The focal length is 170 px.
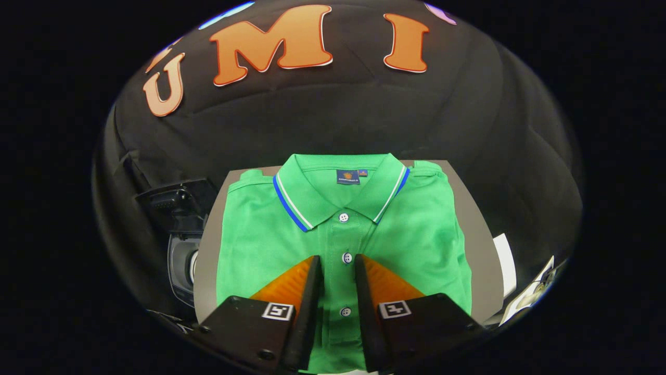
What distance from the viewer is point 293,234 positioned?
6.36 inches

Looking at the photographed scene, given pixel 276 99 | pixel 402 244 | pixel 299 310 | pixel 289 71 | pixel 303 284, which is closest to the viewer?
pixel 299 310

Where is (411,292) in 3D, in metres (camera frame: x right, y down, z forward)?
(0.045, 0.072, 0.076)

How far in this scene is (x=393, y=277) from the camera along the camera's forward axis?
98 millimetres

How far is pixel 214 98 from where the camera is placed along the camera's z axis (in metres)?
0.350

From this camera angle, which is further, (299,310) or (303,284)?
(303,284)

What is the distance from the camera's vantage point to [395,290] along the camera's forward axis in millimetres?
82

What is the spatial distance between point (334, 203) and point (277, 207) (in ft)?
0.220

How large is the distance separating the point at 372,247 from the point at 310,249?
0.059 m

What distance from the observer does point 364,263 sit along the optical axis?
0.122 m

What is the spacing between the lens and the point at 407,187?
193mm

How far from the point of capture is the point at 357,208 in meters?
0.173

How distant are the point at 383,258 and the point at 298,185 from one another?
0.126m

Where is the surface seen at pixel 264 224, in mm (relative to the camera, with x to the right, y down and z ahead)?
(-80, 43, 167)

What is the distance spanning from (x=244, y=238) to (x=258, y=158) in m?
0.528

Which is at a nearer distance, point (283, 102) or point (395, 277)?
point (395, 277)

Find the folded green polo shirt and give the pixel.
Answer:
[337, 234]

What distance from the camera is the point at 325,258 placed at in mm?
139
